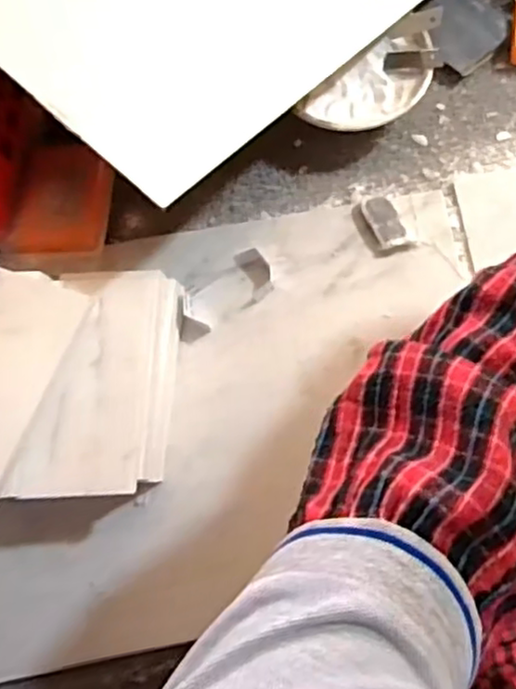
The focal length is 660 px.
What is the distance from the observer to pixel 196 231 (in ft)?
1.915

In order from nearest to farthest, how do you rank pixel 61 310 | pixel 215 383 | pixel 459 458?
pixel 459 458 < pixel 61 310 < pixel 215 383

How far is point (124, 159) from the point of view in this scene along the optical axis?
0.443 m

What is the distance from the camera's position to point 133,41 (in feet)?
1.656

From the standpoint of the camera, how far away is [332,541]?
0.244m

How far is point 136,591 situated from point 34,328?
202mm

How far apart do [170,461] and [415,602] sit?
34.0 cm

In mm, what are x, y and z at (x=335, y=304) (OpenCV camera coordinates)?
(66, -36, 545)

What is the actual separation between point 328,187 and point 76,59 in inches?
8.92

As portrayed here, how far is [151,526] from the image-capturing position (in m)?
0.540

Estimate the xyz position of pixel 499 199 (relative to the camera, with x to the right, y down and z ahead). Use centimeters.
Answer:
(21.4, -12.9, 54.7)

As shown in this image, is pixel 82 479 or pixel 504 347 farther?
pixel 82 479

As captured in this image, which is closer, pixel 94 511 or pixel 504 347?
pixel 504 347

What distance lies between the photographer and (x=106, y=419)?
1.679ft

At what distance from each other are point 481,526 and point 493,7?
53.5 cm

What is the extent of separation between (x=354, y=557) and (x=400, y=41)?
48.7 centimetres

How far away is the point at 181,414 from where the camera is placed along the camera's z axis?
55.3 cm

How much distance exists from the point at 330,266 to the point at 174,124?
6.71 inches

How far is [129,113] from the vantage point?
0.466m

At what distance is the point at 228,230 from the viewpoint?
0.577m

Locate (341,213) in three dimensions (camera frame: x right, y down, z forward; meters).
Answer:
(0.073, -0.116, 0.562)

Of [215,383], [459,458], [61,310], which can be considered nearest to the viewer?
[459,458]

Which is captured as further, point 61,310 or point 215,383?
point 215,383
